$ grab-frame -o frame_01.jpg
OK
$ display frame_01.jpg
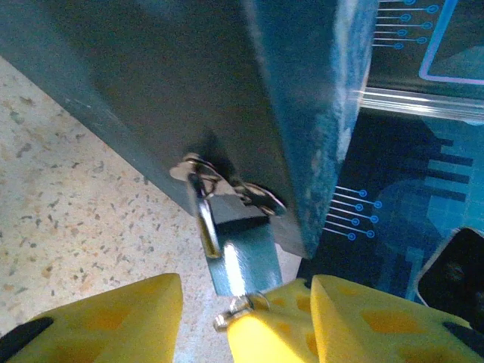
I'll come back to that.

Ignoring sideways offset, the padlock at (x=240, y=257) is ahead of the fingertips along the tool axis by 0.009 m.
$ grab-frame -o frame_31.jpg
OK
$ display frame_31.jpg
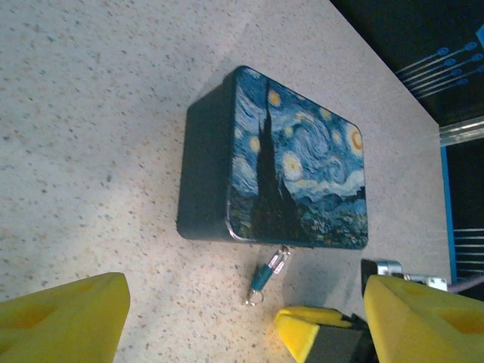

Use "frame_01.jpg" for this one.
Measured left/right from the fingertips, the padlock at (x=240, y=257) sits 0.002 m to the left.
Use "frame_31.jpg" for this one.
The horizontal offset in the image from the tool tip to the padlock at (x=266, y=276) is 0.018 m to the right.
